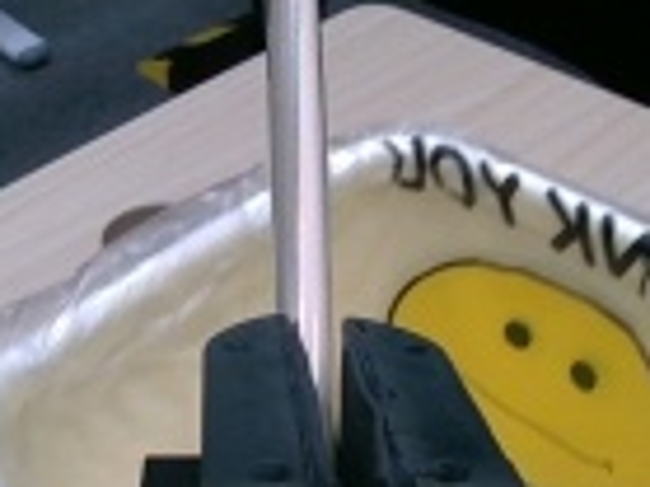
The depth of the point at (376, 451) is 8.4 centimeters.
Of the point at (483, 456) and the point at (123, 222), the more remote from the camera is the point at (123, 222).
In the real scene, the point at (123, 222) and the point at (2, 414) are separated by 29.4 centimeters, point to point.
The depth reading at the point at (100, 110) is 170.6 centimeters.
